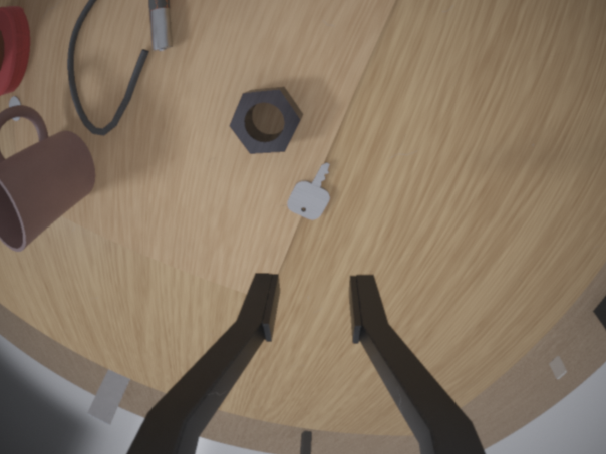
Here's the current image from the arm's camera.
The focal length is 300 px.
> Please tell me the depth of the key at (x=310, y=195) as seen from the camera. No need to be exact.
212 millimeters
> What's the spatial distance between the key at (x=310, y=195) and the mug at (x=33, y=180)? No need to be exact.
206 millimeters
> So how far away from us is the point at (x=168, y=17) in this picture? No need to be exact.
146 millimeters
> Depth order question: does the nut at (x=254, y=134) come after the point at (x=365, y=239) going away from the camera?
Nope
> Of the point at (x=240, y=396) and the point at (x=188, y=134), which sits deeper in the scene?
The point at (x=240, y=396)
